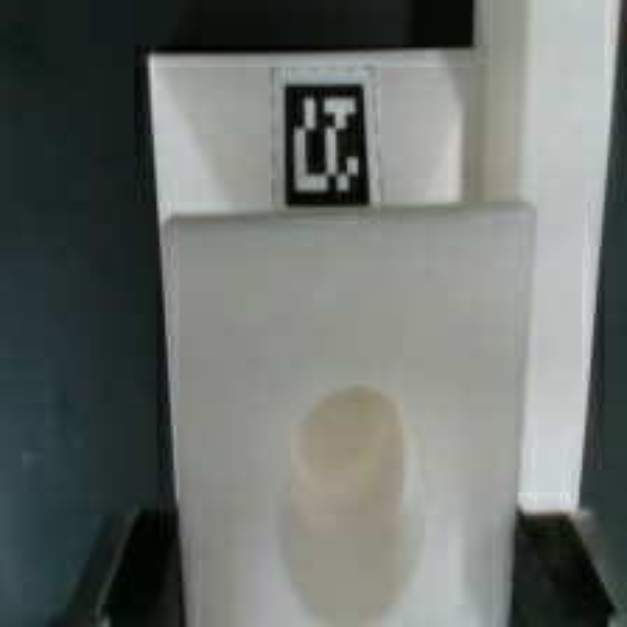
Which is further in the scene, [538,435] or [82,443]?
[82,443]

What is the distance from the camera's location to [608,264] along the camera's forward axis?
0.448ft

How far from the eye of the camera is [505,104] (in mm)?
104

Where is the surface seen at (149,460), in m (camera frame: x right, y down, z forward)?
(-0.052, 0.026, 0.136)

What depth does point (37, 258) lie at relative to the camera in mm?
124

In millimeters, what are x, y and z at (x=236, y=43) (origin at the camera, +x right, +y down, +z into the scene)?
(-22, -40, 119)

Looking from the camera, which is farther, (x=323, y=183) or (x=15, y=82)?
(x=15, y=82)

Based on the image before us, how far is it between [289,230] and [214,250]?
1.1 cm

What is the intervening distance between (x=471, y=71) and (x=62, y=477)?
0.132m

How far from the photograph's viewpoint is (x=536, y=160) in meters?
0.098

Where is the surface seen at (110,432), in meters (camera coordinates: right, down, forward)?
(-0.063, 0.021, 0.134)

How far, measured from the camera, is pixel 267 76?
97 mm

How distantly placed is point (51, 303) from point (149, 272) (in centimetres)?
2.8

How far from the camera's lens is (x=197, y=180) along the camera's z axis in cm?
10.1

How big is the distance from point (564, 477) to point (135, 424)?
11.8cm

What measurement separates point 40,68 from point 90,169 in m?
0.019

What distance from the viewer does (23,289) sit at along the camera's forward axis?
12.5 centimetres

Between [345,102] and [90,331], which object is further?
[90,331]

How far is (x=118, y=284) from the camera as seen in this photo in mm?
127

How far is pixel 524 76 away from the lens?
0.313 ft
